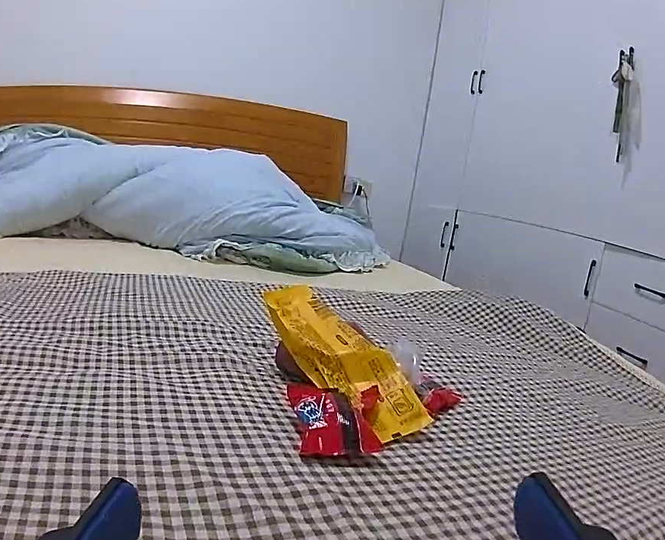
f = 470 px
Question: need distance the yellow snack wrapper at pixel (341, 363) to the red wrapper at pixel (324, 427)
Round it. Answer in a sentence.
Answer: As the crow flies, the yellow snack wrapper at pixel (341, 363) to the red wrapper at pixel (324, 427) is 0.1 m.

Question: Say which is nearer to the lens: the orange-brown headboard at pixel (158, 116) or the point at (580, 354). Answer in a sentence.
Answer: Checking the orange-brown headboard at pixel (158, 116) against the point at (580, 354), the one with less depth is the point at (580, 354).

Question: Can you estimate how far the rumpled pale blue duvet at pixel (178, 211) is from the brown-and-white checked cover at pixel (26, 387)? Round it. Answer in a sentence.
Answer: Going straight from the brown-and-white checked cover at pixel (26, 387) to the rumpled pale blue duvet at pixel (178, 211) covers 0.9 m.

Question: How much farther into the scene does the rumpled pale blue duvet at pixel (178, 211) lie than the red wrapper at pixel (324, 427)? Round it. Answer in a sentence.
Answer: The range offset of the rumpled pale blue duvet at pixel (178, 211) beyond the red wrapper at pixel (324, 427) is 0.9 m.

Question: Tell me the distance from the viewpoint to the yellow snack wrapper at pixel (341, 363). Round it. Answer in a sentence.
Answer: The z-distance from the camera to the yellow snack wrapper at pixel (341, 363) is 0.5 m.

